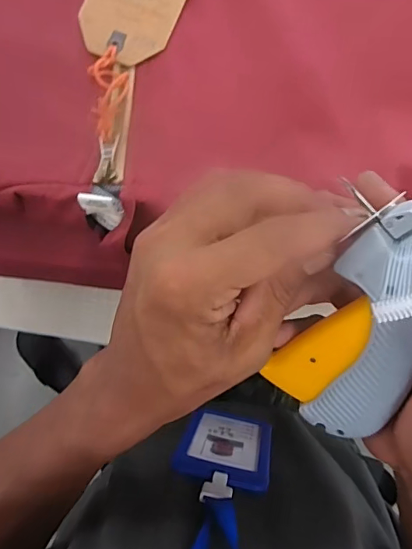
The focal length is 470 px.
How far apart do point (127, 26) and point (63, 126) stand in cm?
7.3

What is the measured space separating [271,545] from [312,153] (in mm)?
226

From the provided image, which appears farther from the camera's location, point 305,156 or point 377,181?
point 305,156

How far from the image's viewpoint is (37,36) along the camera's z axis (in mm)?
303

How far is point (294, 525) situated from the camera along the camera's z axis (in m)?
0.285

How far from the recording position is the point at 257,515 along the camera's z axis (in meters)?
0.288

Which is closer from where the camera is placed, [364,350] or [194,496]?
[364,350]

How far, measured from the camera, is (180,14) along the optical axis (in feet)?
0.959

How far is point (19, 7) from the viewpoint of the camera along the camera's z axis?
0.310 m

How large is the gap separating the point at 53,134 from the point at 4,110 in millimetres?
37

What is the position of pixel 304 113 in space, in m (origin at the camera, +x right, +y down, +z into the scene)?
(0.060, -0.098, 0.288)

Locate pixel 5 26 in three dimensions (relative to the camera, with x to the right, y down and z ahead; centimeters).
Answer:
(-13.0, -16.1, 30.9)

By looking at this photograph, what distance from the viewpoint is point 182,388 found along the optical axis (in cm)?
21.0

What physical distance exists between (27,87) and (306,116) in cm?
17.4

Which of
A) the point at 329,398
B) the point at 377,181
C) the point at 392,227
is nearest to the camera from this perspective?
the point at 392,227

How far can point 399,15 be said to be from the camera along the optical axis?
0.967 ft

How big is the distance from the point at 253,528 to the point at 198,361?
0.452 feet

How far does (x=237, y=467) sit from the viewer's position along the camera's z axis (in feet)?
1.105

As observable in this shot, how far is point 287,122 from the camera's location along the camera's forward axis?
28.6 centimetres

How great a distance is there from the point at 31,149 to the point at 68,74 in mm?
53

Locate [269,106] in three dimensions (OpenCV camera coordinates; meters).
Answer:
(0.039, -0.102, 0.288)

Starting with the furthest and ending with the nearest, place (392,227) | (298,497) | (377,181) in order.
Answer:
(298,497), (377,181), (392,227)

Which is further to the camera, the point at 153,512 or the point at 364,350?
the point at 153,512
